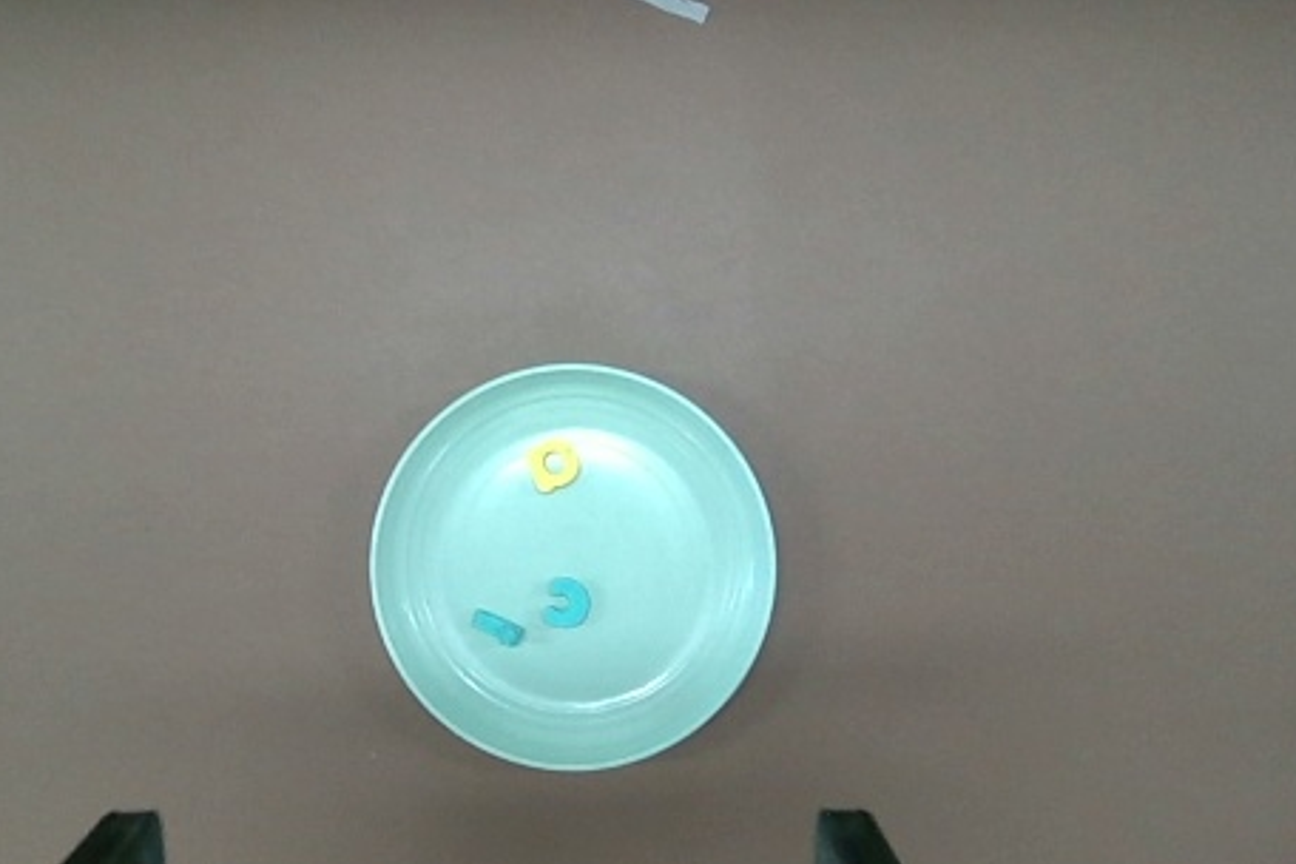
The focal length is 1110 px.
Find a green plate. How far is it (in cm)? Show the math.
Pixel: (569, 535)
Edges: (370, 567), (774, 567)
Size in the image = 774 - 370 = 404 px
Actual size ≈ 19.7 cm
Depth = focal length * actual size / size in the image = 1110 * 19.7 / 404 = 54.1 cm
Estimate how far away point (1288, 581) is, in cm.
54.2
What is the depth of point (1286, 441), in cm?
54.5
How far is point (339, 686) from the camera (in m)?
0.56
